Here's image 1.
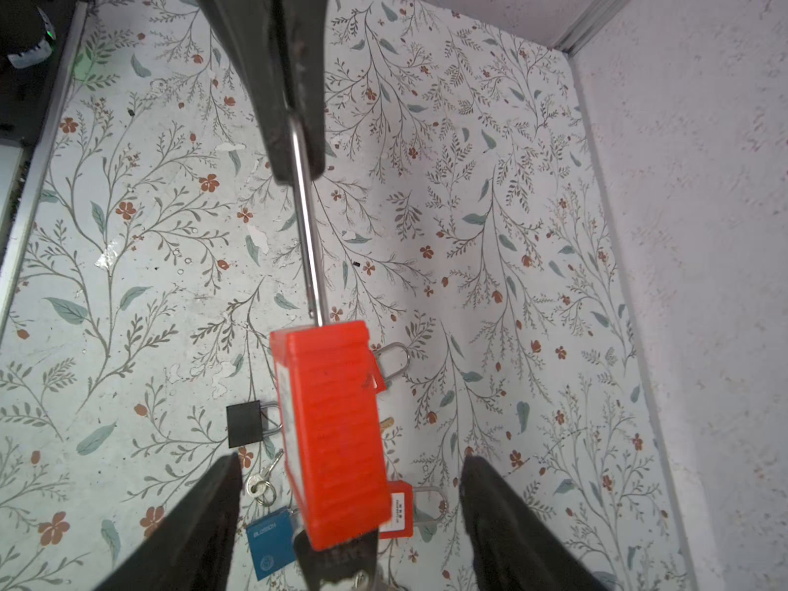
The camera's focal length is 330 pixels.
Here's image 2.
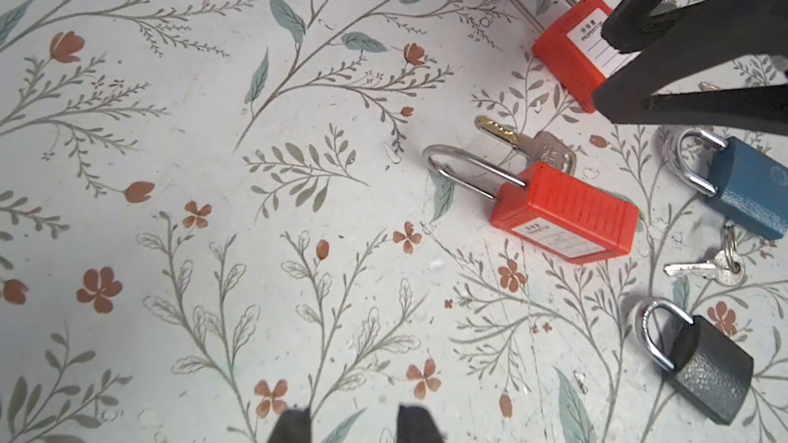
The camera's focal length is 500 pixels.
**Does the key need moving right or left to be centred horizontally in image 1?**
Right.

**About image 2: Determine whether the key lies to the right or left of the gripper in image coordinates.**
Right.

